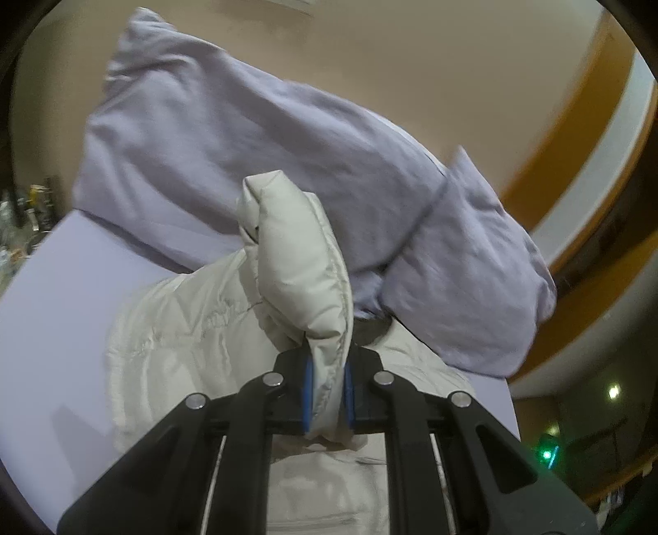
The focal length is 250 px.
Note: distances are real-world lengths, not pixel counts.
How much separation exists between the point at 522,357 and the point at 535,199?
46.7cm

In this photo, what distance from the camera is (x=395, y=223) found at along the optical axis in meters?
0.409

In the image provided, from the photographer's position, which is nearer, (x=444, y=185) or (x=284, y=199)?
(x=284, y=199)

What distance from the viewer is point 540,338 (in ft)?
3.777

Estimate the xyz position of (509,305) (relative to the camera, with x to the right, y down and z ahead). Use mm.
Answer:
(390, 79, 435)

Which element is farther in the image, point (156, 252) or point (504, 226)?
point (504, 226)

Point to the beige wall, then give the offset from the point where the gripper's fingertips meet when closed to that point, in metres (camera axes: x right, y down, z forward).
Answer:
(410, 61), offset (0.138, -0.377, 0.167)

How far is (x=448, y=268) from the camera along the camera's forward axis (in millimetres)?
421

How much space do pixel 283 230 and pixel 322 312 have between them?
0.116 ft

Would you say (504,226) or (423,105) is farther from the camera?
(504,226)

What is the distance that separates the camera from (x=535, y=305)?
19.87 inches

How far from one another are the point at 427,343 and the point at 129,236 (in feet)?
2.080

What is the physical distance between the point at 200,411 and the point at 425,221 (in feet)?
1.463

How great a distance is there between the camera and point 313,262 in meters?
0.100

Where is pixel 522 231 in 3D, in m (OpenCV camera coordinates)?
(0.429, -0.083, 0.432)

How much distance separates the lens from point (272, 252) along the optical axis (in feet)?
0.317

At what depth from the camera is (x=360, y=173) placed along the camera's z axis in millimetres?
324

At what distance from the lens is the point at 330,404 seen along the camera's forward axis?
9.0 centimetres
